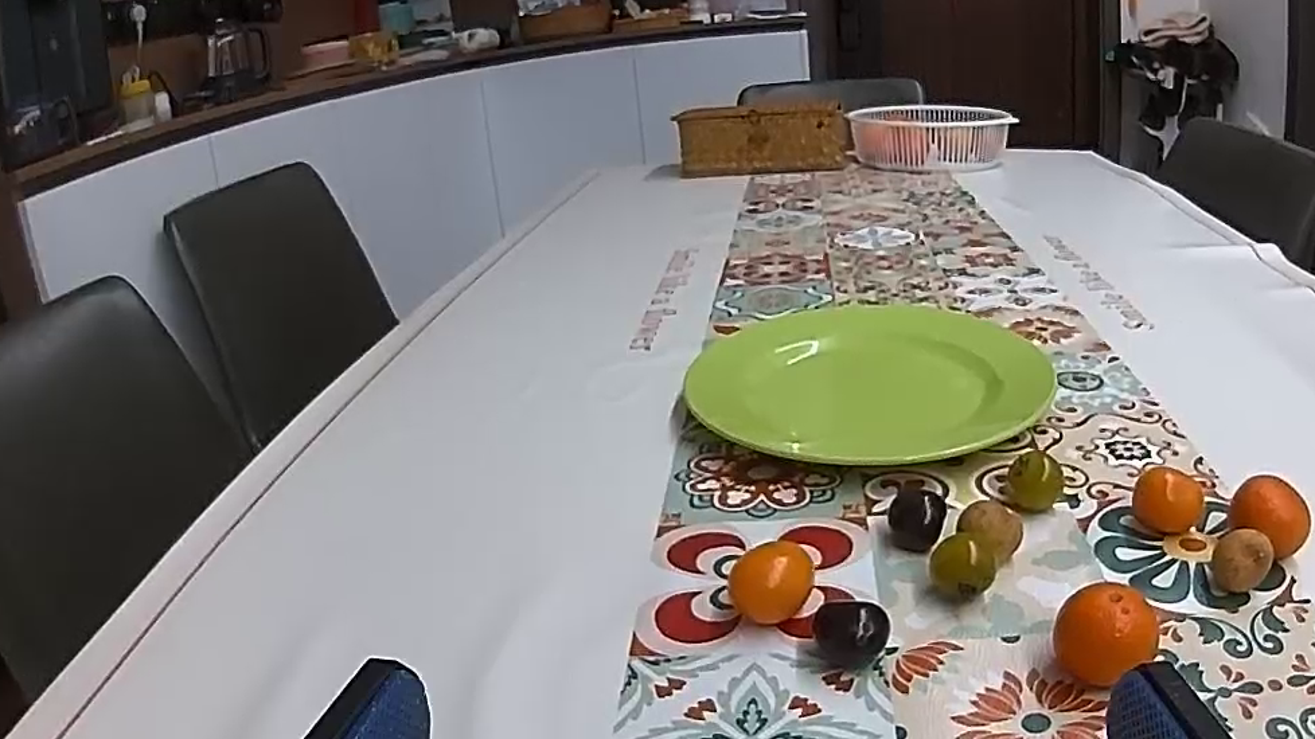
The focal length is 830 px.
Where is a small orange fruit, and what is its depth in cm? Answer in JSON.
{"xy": [773, 577], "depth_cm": 31.4}
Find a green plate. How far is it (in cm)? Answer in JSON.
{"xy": [826, 383], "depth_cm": 50.6}
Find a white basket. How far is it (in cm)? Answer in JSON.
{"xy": [908, 140], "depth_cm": 116.3}
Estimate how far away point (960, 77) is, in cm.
242.3
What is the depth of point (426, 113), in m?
1.68
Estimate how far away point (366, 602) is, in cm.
34.8
